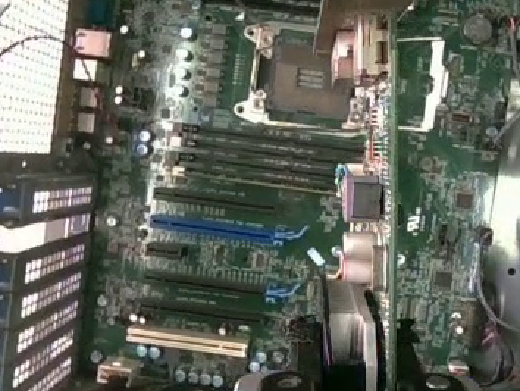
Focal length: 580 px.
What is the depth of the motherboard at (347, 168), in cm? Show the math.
Actual size ≈ 29.1 cm
Edge pixels: (92, 154), (494, 177)
Size in pixels = √((494 − 92)² + (177 − 154)²) = 403 px
Distance = focal length × actual size ÷ size in pixels = 580 × 29.1 ÷ 403 = 41.9 cm
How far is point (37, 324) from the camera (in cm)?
34.8
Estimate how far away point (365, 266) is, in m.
0.148
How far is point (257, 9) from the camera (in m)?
0.415
